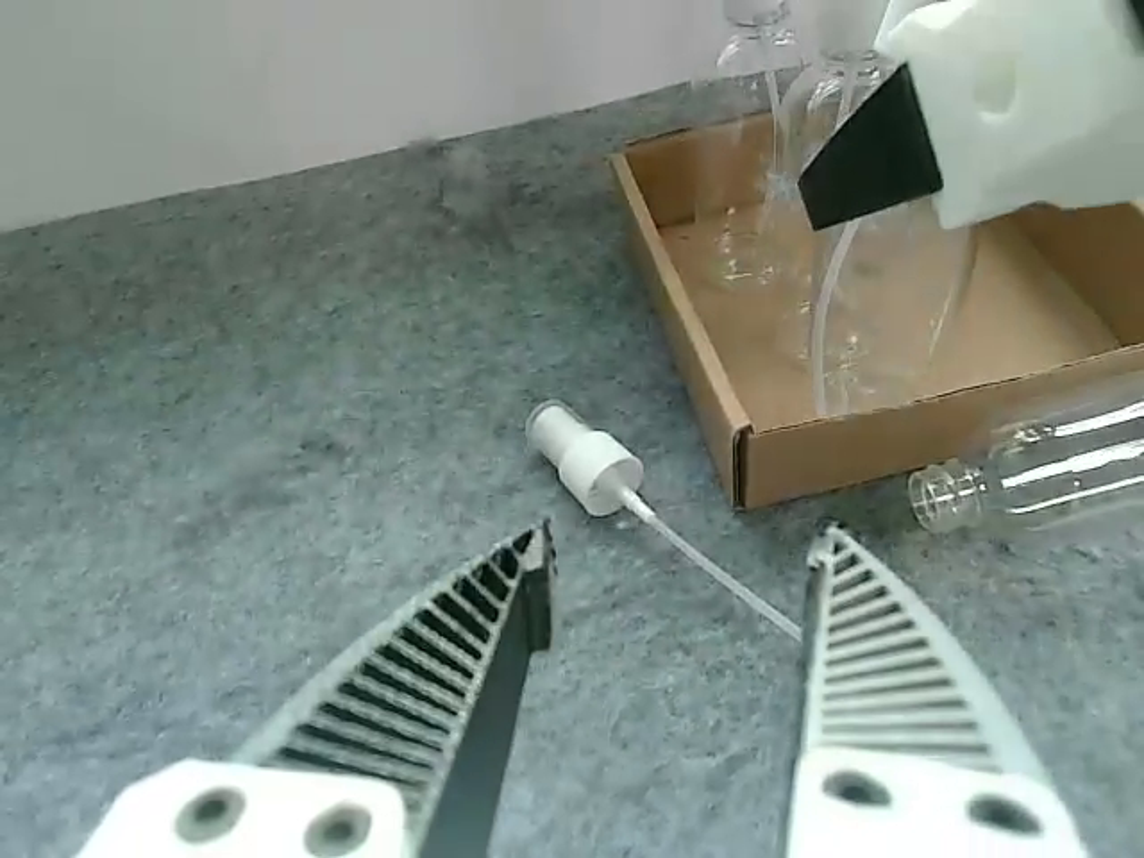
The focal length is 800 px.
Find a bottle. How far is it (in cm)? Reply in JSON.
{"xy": [1062, 463], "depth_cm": 23.4}
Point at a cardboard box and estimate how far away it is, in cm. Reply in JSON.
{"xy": [1050, 320], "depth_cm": 28.3}
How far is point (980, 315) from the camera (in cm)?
29.0
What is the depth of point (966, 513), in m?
0.23
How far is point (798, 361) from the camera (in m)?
0.29
